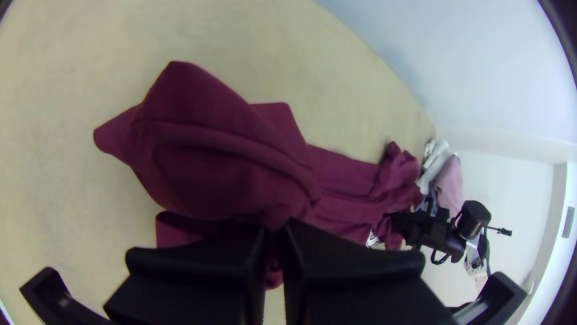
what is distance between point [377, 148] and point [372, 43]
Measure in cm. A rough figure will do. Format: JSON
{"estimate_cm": 24}
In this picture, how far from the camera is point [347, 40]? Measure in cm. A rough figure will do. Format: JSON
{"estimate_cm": 28}
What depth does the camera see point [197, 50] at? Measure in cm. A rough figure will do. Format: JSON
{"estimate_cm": 16}
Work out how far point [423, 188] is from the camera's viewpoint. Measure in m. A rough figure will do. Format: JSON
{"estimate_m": 0.51}
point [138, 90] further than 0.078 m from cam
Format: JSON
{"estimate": true}
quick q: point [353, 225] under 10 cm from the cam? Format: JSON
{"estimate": false}
